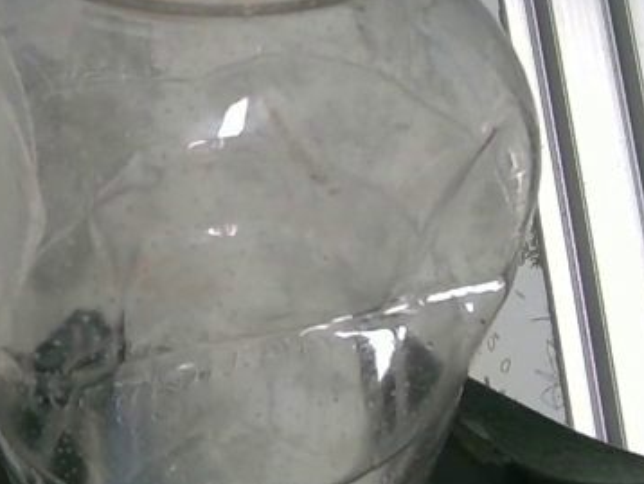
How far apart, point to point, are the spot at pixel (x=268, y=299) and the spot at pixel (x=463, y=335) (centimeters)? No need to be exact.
8 centimeters

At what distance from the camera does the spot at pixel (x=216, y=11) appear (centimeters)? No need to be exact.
30 centimeters

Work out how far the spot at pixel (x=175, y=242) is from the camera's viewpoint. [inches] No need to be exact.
11 inches

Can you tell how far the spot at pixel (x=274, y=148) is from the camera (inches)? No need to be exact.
12 inches

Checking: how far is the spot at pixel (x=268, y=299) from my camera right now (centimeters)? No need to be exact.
29 centimeters

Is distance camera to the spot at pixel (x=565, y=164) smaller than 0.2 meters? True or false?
False

